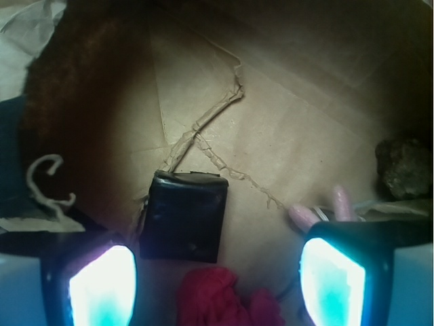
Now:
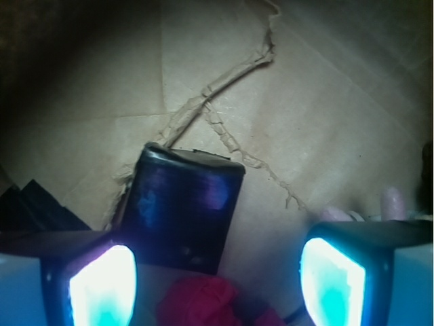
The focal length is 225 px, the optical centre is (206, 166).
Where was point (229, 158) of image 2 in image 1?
[219, 175]
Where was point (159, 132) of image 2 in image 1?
[163, 161]
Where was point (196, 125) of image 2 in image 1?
[191, 152]
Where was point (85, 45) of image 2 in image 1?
[101, 100]
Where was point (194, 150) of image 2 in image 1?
[191, 172]
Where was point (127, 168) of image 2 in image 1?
[143, 190]
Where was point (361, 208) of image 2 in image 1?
[328, 201]
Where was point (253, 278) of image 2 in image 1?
[248, 265]
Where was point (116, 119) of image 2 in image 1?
[131, 154]
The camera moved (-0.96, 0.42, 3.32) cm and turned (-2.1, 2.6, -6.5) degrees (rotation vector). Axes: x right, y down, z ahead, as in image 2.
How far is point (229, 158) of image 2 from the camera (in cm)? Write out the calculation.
In image 1: (219, 175)
Lens distortion: small
Corrected for the turn = (219, 175) rotated by (2.1, -2.6, 6.5) degrees = (208, 168)
Parallax in x = 208 - 229 = -21 px
Pixels from centre = 208 - 206 = 2 px
Depth = (focal length · move right - pixels from centre · move ahead) / parallax = (225 · (-0.96) - 2 · 3.32) / (-21) = (-216 - 6.64) / (-21) = -222.64 / (-21) = 10.6 cm
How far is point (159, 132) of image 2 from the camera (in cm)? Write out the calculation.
In image 1: (163, 161)
Lens distortion: small
Corrected for the turn = (163, 161) rotated by (2.1, -2.6, 6.5) degrees = (154, 147)
Parallax in y = 147 - 132 = 15 px
Pixels from centre = 147 - 166 = -19 px
Depth = (focal length · move down - pixels from centre · move ahead) / parallax = (225 · 0.42 - (-19) · 3.32) / 15 = (94.5 - (-63.08)) / 15 = 157.58 / 15 = 10.5 cm
